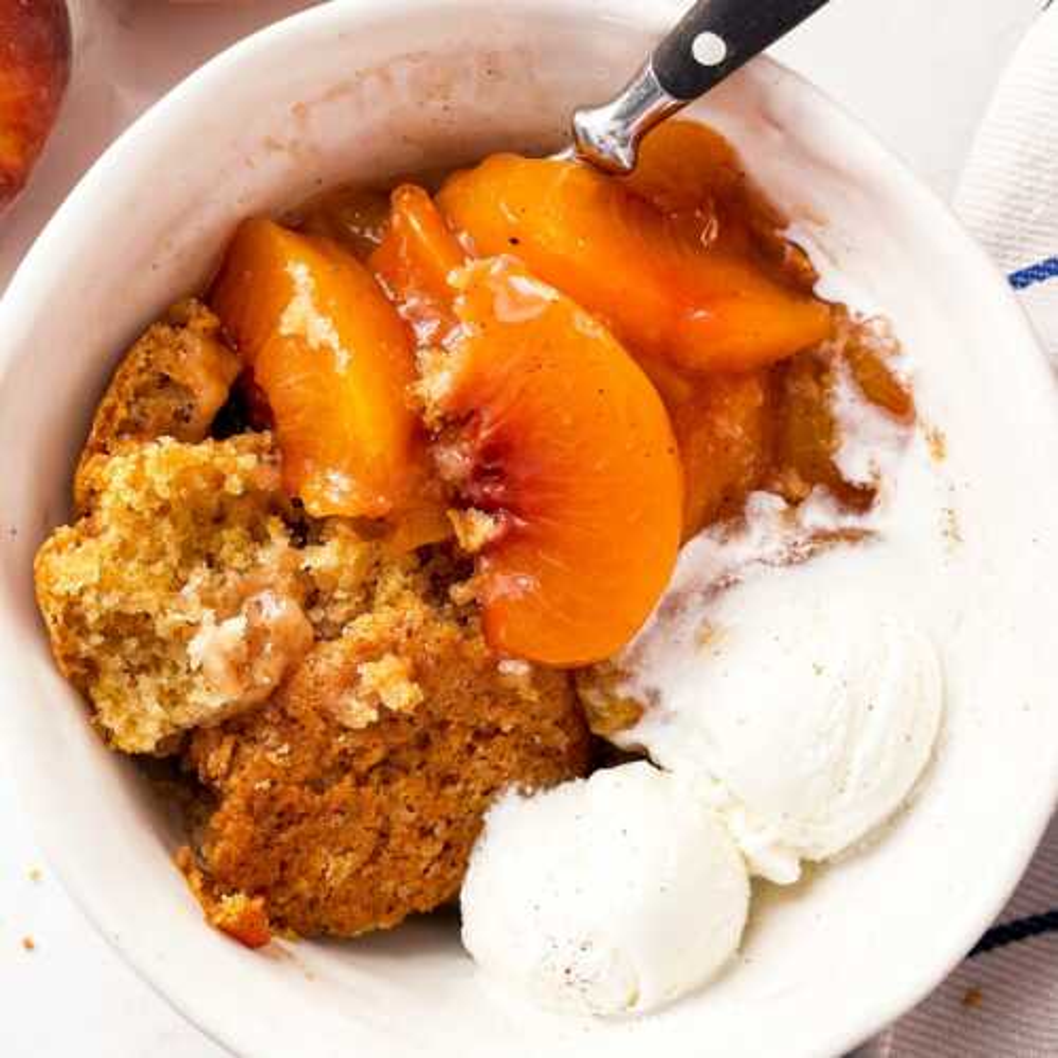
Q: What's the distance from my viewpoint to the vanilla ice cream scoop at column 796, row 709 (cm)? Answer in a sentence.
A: In camera coordinates, the vanilla ice cream scoop at column 796, row 709 has a depth of 39.9 cm.
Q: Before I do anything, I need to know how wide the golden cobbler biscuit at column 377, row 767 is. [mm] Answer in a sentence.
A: The width across the golden cobbler biscuit at column 377, row 767 works out to 40 mm.
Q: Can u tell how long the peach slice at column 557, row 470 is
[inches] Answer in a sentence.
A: The overall length of the peach slice at column 557, row 470 works out to 2.3 in.
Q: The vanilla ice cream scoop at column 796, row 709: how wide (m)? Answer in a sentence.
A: A gripper closing on the vanilla ice cream scoop at column 796, row 709 needs an opening of about 0.045 m.
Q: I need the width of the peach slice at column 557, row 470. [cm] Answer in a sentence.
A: The width of the peach slice at column 557, row 470 is 3.1 cm.
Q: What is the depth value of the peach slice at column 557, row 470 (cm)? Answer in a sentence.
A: From the lens, the peach slice at column 557, row 470 is about 38.5 cm away.
